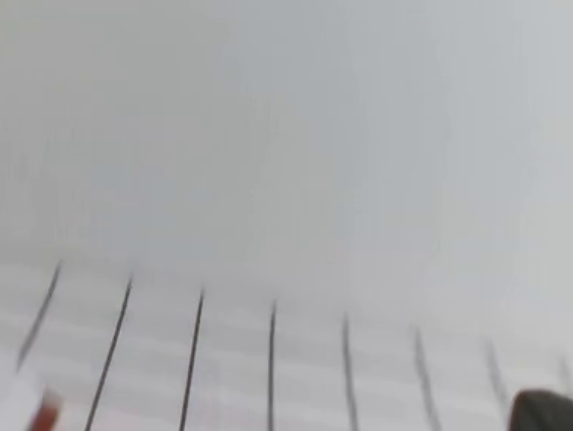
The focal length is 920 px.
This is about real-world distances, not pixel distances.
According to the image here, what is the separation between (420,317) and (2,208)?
11.35 inches

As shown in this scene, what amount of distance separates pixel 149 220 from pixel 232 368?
116 mm

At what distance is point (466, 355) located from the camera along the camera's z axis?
2.027ft

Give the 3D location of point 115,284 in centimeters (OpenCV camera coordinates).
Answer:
(-11.2, 4.6, 59.8)

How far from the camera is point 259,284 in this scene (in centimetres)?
61.7

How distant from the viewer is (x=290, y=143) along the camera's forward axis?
57.1cm

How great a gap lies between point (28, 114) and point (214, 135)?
0.117m

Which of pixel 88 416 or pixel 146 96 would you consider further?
pixel 146 96

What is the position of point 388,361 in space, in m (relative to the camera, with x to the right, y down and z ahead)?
(0.064, 0.092, 0.588)

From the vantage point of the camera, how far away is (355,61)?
546mm

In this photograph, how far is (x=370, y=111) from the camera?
1.842 feet

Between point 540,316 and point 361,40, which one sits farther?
point 540,316

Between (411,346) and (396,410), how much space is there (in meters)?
0.076

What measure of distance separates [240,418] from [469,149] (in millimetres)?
217

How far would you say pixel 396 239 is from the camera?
60.5cm

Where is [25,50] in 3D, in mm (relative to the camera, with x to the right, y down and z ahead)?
(-157, -99, 542)

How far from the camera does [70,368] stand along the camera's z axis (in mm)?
507

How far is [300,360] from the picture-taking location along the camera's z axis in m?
0.567

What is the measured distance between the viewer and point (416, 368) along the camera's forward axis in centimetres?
59.0

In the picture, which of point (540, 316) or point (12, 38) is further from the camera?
point (540, 316)

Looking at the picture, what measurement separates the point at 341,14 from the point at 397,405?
0.230 m
